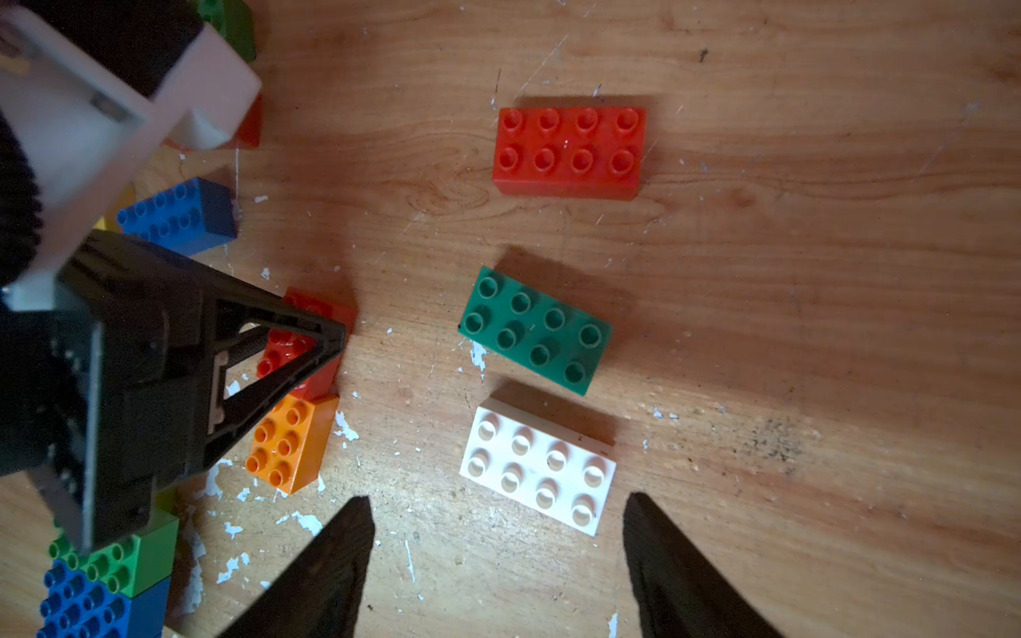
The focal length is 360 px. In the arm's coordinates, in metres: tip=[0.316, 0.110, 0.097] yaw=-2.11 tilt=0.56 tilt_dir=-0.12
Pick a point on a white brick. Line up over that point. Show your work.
White brick: at (538, 468)
Going straight down, the gripper lands at: (539, 443)
Gap right in the picture ≈ 0.000 m
Gap up in the picture ≈ -0.010 m
Picture right, in the arm's axes = (cos(yaw), sin(yaw)) = (cos(-2.11), sin(-2.11)) = (-0.513, -0.858)
Picture up, in the arm's axes = (-sin(yaw), cos(yaw)) = (0.858, -0.513)
Move = gap right · picture right + gap up · picture up = 0.000 · (-0.513, -0.858) + (-0.010) · (0.858, -0.513) = (-0.009, 0.005) m
Target = tip + move = (0.316, 0.110) + (-0.009, 0.005) = (0.307, 0.115) m
Distance to move = √((-0.009)² + 0.005²) = 0.010 m
Lined up before the move (within 0.02 m)? 0.010 < 0.02, so yes
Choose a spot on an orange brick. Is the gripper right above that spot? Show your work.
Orange brick: at (289, 441)
Going straight down, the gripper lands at: (539, 443)
Gap right in the picture ≈ -0.134 m
Gap up in the picture ≈ -0.010 m
Picture right, in the arm's axes = (cos(yaw), sin(yaw)) = (cos(-2.11), sin(-2.11)) = (-0.513, -0.858)
Picture up, in the arm's axes = (-sin(yaw), cos(yaw)) = (0.858, -0.513)
Move = gap right · picture right + gap up · picture up = -0.134 · (-0.513, -0.858) + (-0.010) · (0.858, -0.513) = (0.060, 0.120) m
Target = tip + move = (0.316, 0.110) + (0.060, 0.120) = (0.376, 0.230) m
Distance to move = √(0.060² + 0.120²) = 0.134 m
Lined up (within 0.02 m)? 0.134 ≥ 0.02, so no
